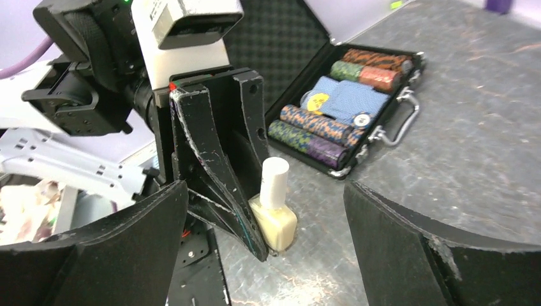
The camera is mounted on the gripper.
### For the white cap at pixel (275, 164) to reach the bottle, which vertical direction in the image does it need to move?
down

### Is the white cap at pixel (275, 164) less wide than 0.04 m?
yep

